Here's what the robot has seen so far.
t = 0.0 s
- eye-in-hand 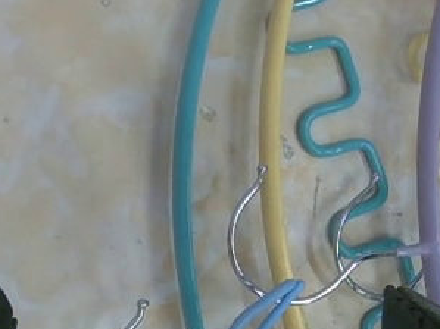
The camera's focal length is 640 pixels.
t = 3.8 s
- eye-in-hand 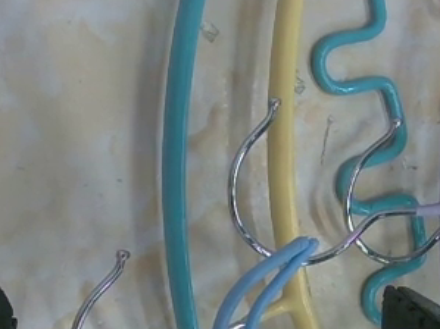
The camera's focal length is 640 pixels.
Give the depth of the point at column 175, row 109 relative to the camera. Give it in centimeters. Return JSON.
{"estimate_cm": 21.3}
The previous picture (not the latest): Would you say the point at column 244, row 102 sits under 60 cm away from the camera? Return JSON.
{"estimate": true}
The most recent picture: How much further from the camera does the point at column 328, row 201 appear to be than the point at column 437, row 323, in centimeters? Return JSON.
{"estimate_cm": 13.2}
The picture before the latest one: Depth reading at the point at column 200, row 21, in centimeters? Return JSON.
{"estimate_cm": 26.5}
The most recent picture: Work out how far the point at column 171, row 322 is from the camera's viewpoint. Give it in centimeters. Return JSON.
{"estimate_cm": 22.9}
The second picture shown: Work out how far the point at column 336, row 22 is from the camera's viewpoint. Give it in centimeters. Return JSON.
{"estimate_cm": 24.8}
